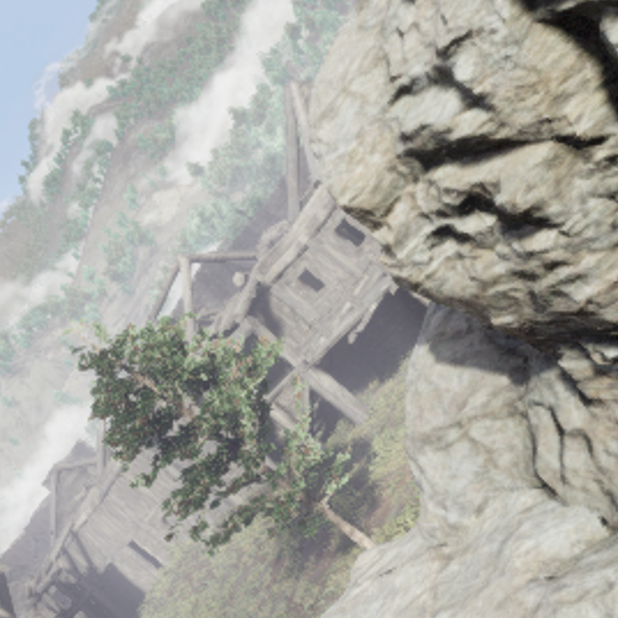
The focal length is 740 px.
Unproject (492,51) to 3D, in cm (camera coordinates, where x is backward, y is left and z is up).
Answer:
(-629, -137, 199)

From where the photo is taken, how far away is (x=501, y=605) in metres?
7.60

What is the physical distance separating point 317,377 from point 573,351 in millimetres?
16713

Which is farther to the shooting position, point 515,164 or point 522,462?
point 522,462

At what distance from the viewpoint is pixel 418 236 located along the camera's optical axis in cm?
805

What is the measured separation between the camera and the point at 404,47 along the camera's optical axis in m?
7.37

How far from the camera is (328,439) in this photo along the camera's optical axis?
26.6m

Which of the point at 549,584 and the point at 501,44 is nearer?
the point at 501,44

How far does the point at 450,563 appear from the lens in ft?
31.1

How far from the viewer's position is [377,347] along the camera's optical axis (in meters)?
25.6

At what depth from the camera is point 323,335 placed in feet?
76.8

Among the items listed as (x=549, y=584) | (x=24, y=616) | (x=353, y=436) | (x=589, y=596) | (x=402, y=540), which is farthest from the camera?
(x=24, y=616)

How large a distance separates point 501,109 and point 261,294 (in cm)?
2017

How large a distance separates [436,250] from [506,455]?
300 centimetres

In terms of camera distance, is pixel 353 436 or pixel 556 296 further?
pixel 353 436

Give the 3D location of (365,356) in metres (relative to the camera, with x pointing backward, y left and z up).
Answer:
(-25.99, -1.77, -1.71)

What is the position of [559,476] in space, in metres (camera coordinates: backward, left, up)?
(-8.28, -2.58, -1.81)

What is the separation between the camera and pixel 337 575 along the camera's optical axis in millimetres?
16825

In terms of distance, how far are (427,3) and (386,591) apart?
23.5ft

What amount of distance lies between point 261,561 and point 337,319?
8.33m

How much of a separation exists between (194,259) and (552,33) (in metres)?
27.3

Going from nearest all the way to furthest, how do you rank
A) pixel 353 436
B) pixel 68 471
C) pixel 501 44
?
pixel 501 44, pixel 353 436, pixel 68 471

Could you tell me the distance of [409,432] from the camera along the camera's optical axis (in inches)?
426
